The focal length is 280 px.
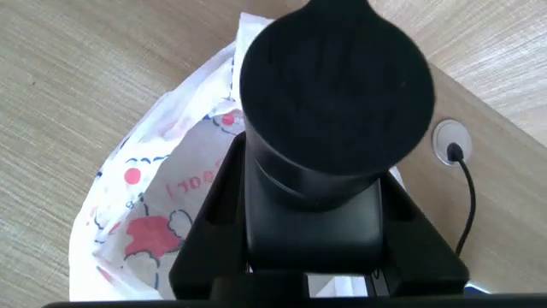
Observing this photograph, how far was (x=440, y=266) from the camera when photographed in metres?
0.069

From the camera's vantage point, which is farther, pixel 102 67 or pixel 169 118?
pixel 102 67

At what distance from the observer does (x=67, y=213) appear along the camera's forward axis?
246 millimetres

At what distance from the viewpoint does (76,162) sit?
0.253 m

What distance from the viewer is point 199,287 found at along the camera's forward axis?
0.065 meters

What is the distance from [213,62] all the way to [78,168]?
0.515ft

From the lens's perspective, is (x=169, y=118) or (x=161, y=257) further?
(x=161, y=257)

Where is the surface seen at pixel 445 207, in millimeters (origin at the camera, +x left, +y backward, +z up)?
(-210, -338, -66)

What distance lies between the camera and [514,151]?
38.1 cm

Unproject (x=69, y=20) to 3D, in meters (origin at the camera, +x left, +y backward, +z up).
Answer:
(0.199, -0.269, 0.129)

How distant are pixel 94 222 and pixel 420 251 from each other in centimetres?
20.5

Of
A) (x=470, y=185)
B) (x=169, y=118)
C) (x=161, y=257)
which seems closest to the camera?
(x=169, y=118)

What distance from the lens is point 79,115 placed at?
25.9cm

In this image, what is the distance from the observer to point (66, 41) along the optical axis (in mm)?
266

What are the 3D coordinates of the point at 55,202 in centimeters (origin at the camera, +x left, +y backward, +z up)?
(19.4, -24.5, -4.4)

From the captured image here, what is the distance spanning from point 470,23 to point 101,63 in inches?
14.87

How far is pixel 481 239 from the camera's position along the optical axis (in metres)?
0.345

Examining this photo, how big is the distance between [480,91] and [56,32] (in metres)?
0.484

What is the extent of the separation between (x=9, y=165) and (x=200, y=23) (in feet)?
0.730

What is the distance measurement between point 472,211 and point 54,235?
1.450ft

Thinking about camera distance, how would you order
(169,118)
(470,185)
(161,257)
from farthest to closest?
1. (470,185)
2. (161,257)
3. (169,118)

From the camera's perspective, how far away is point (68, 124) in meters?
0.256

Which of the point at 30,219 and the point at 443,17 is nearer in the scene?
the point at 30,219
